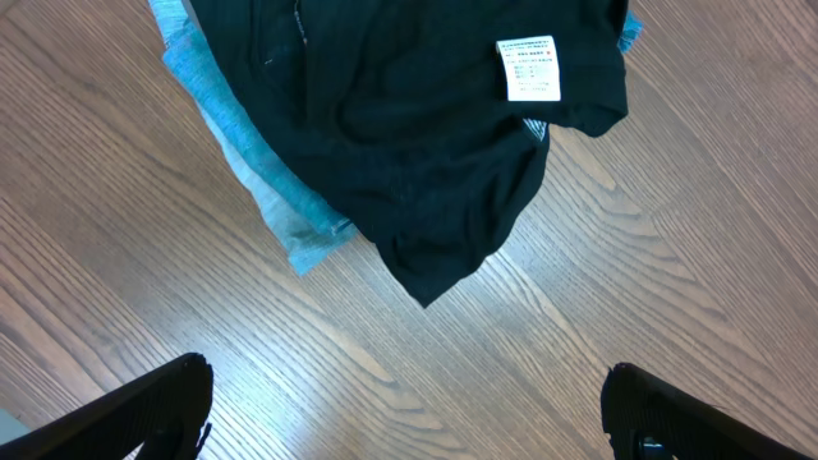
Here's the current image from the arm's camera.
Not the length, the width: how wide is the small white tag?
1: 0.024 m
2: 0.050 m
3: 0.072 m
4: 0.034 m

1

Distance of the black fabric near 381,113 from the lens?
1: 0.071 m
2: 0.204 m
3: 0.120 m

2

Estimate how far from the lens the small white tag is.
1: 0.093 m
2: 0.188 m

2

